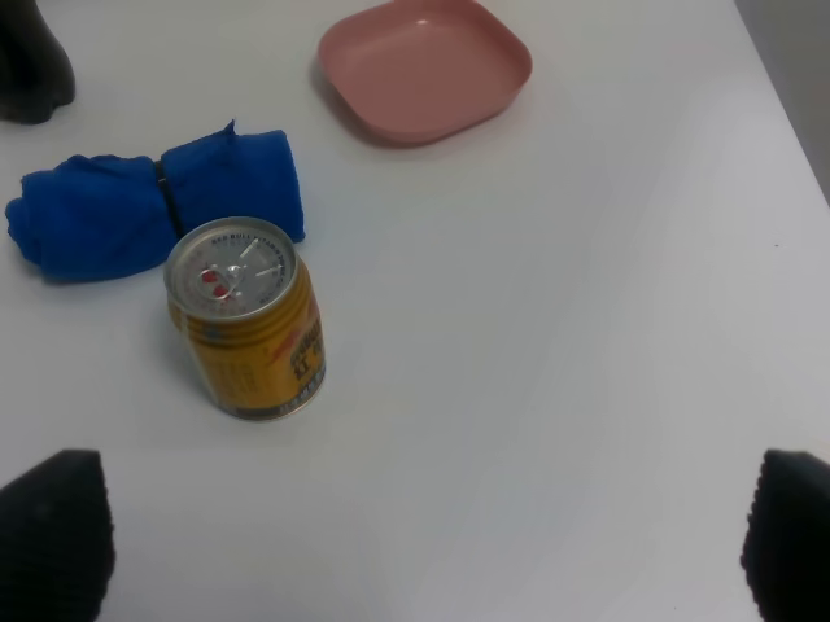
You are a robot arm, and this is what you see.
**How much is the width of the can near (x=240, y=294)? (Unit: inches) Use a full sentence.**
Side to side, the width of the can near (x=240, y=294) is about 2.4 inches.

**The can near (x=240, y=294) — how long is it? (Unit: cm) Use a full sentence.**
The actual length of the can near (x=240, y=294) is close to 10.5 centimetres.

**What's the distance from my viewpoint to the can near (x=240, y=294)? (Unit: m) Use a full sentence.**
In camera coordinates, the can near (x=240, y=294) has a depth of 0.352 metres.

